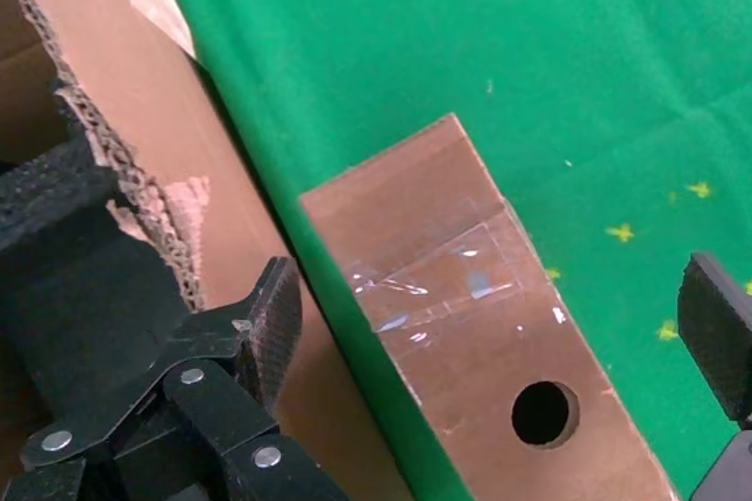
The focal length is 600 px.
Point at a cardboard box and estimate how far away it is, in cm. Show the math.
Position in the image: (414, 221)
Edge pixels: (413, 401), (567, 311)
Apparent size = √((567 - 413)² + (401 - 311)²) = 178 px
Actual size ≈ 5.0 cm
Distance from the camera = focal length × actual size / apparent size = 600 × 5.0 / 178 = 16.9 cm
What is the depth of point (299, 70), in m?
0.40
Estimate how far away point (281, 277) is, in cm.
15.0
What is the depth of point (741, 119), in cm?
42.8
